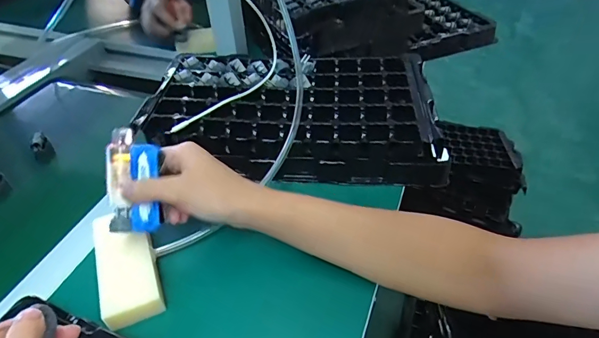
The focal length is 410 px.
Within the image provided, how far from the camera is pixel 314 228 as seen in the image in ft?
1.267

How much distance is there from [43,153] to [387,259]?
488 millimetres

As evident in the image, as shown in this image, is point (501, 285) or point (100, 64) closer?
point (501, 285)

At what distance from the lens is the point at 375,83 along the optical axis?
0.554m

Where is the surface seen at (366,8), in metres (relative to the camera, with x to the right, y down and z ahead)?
(0.103, -0.246, 0.628)

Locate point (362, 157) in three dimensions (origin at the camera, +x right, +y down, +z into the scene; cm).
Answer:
(7.4, -1.4, 48.1)

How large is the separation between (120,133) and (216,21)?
310 millimetres

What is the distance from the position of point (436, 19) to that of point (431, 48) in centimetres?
11.6

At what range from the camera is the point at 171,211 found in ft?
1.266

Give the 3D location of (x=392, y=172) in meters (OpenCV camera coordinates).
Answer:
(0.112, 0.005, 0.488)

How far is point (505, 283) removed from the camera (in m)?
0.352

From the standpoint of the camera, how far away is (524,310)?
35.2 cm

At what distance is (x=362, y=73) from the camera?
0.574 m

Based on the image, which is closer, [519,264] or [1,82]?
[519,264]

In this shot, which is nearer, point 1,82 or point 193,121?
point 193,121

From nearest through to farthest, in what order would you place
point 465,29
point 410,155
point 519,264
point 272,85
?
point 519,264 → point 410,155 → point 272,85 → point 465,29

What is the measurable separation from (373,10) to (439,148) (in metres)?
0.273

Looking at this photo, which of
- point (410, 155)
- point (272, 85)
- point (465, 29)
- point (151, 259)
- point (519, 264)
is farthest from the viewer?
point (465, 29)

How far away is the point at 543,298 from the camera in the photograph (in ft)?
1.098

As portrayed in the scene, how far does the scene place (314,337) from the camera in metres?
0.370

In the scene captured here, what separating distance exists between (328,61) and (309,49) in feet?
0.168

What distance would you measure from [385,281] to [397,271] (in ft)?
0.054

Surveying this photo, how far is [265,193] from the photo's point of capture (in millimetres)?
383
